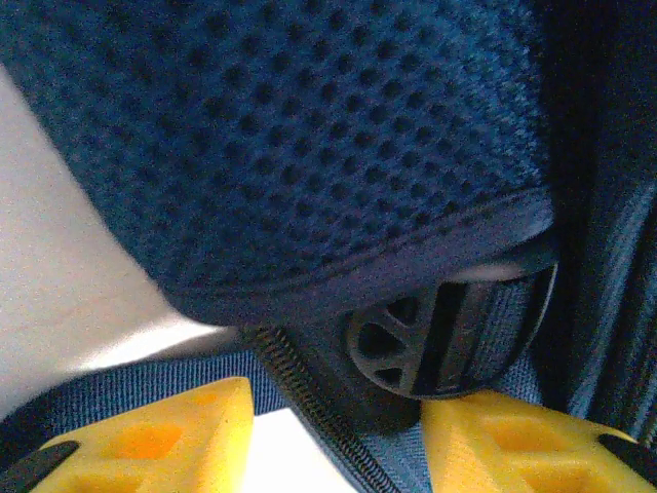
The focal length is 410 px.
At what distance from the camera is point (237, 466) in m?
0.08

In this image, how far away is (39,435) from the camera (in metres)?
0.09

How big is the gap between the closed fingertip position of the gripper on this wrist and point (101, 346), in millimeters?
57

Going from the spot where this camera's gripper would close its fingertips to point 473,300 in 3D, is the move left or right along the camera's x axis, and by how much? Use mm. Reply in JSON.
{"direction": "right", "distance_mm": 23}

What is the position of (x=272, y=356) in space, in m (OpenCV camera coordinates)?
(-0.011, 0.021, 0.075)

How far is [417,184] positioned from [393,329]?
26mm

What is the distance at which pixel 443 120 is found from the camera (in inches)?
2.38

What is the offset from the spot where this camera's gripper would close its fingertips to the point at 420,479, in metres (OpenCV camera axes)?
(0.020, 0.020, 0.001)

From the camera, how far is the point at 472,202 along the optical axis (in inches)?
2.60

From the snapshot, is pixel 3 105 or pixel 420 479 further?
pixel 420 479

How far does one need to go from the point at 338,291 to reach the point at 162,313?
0.06 metres

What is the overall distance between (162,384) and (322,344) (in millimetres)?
52

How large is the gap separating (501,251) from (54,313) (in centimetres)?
9.1

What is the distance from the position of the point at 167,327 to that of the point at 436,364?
68 millimetres

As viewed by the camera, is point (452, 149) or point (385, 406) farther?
point (385, 406)

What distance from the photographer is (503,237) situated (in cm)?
6.6

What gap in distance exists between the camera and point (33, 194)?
3.07 inches

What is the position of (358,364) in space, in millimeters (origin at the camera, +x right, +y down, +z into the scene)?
(5, 22, 74)

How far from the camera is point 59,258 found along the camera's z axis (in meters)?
0.08

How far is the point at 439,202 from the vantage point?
65 mm

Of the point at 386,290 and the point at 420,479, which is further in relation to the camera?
the point at 420,479

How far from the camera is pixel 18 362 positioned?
0.08 meters

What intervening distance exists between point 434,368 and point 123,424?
5.6 cm

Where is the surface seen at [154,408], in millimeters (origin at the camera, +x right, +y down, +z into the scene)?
(-33, 31, 75)
